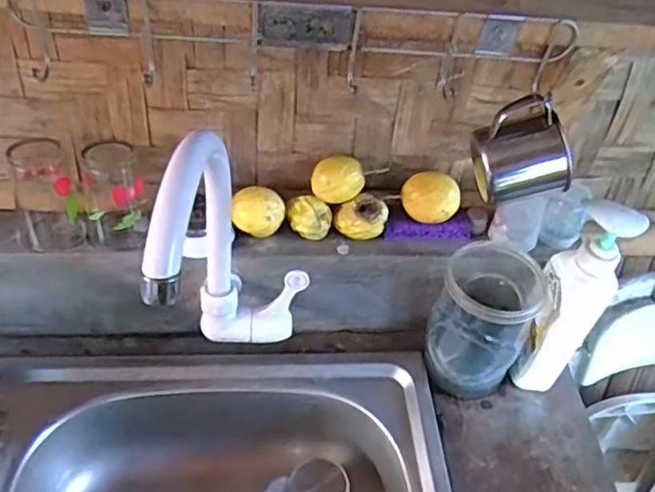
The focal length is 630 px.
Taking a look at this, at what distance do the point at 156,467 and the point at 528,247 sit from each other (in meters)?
0.495

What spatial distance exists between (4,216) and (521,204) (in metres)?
0.547

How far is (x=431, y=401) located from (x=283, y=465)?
22.7 cm

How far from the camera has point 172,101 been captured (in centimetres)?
63.8

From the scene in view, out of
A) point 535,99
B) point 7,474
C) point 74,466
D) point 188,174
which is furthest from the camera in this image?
point 74,466

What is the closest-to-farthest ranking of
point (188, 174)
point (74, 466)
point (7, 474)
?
point (188, 174) < point (7, 474) < point (74, 466)

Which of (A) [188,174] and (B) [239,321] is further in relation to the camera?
(B) [239,321]

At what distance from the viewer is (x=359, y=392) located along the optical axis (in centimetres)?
68.2

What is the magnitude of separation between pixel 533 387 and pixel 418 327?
0.472 feet

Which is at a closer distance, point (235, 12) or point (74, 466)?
point (235, 12)

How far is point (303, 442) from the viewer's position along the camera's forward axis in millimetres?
780

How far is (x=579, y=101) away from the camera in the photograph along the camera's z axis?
62.5 centimetres

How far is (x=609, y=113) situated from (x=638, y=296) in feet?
0.731

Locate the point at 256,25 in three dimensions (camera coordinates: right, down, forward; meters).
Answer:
(-0.045, -0.139, 0.397)

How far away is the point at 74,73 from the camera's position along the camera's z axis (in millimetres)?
614

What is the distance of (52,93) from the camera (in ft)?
2.057

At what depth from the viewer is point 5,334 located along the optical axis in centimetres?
70.3

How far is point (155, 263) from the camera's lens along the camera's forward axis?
1.188 feet

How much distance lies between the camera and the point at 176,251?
371mm

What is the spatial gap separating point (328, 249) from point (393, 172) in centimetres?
11.5

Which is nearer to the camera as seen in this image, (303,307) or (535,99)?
(535,99)

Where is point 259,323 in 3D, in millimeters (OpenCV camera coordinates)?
(-68, 77, 623)

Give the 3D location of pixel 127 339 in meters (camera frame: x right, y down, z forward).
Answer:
(-0.229, 0.106, 0.719)
